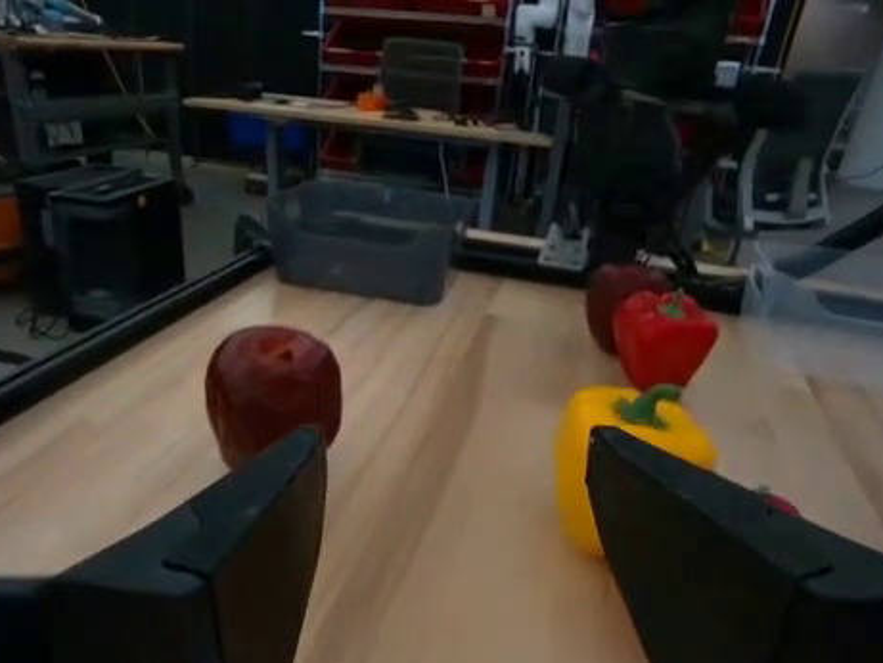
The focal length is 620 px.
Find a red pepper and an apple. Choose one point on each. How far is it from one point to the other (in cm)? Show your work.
Red pepper: at (663, 324), depth ≈ 44.0 cm
Apple: at (272, 370), depth ≈ 30.8 cm
Offset in the image plane ≈ 25.0 cm
Depth offset = 44.0 - 30.8 = 13.2 cm
Total distance = √(offset in the image plane² + depth offset²) = √(25.0² + 13.2²) = 28.3 cm
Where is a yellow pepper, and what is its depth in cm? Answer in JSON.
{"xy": [646, 412], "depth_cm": 30.1}
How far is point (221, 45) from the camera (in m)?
3.737
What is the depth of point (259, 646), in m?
0.072
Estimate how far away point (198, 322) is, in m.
0.538
